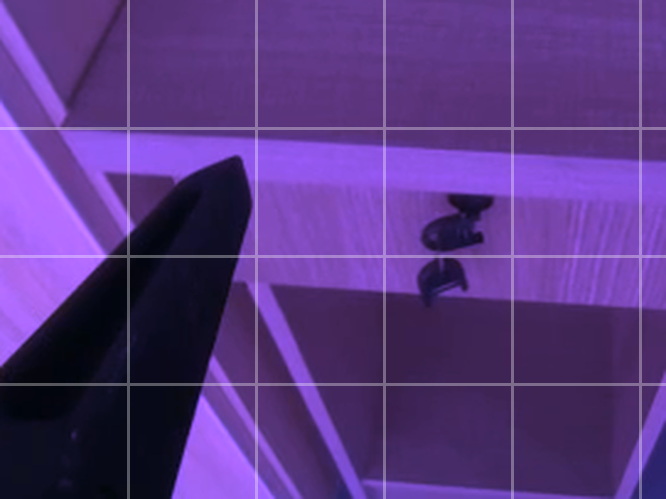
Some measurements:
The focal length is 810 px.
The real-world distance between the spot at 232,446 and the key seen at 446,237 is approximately 32.3cm.
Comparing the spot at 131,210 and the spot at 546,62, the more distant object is the spot at 131,210.
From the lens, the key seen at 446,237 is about 34.7cm away.
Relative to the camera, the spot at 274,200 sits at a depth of 37.5cm.
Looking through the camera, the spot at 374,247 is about 39.1cm away.
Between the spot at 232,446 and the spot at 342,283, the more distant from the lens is the spot at 232,446.
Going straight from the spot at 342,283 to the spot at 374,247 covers 4.6cm.
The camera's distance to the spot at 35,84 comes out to 33.4cm.
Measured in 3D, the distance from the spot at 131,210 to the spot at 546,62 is 20.2cm.
